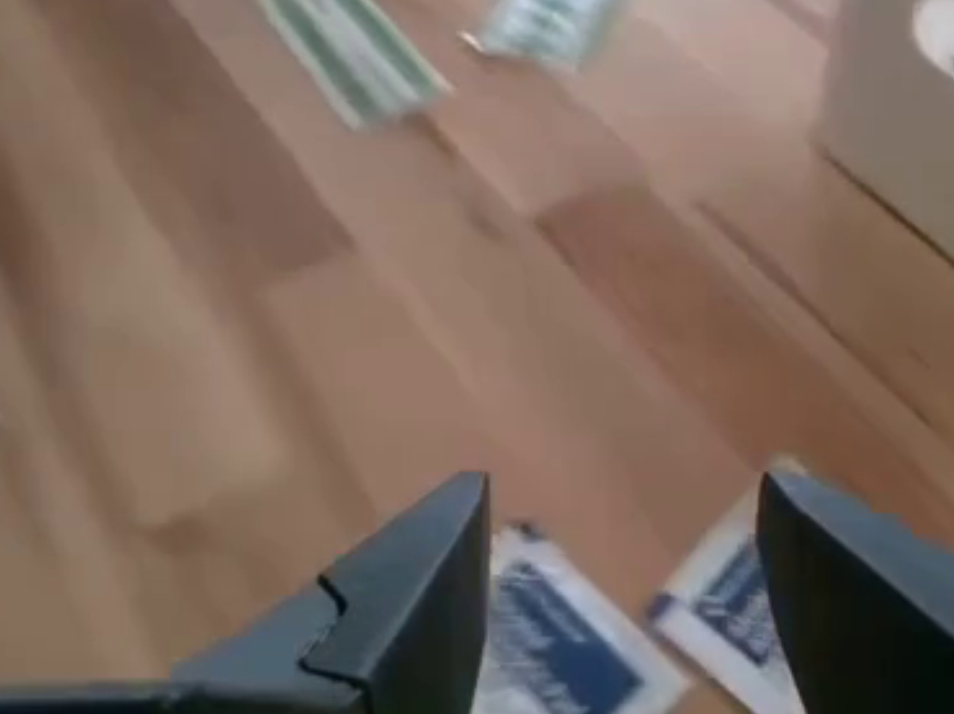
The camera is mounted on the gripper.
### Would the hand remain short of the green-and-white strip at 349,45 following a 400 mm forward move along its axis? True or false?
false

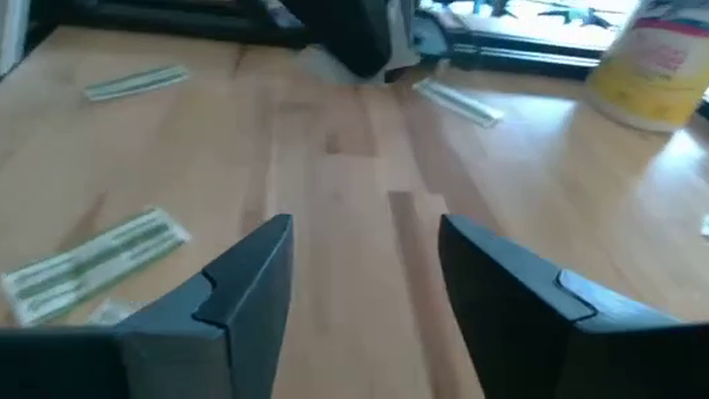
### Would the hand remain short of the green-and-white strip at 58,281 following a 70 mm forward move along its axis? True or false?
true

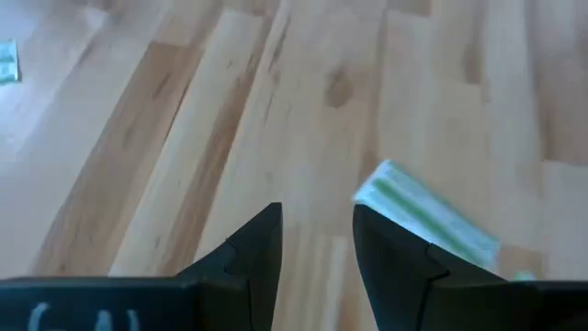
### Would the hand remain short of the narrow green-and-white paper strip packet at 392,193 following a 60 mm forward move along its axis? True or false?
true

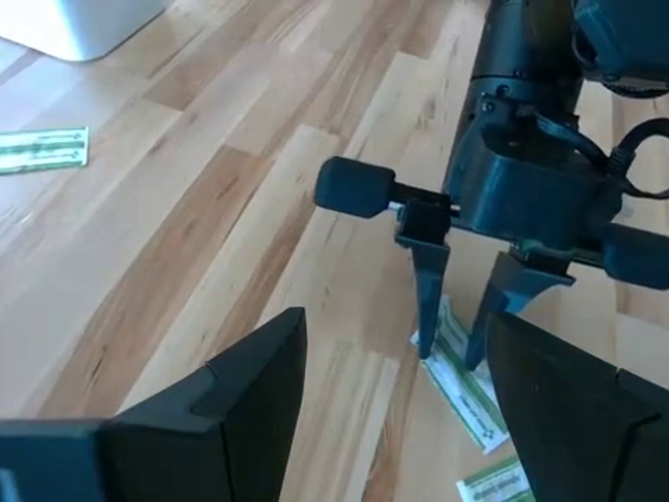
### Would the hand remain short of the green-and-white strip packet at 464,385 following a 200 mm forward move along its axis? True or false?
false

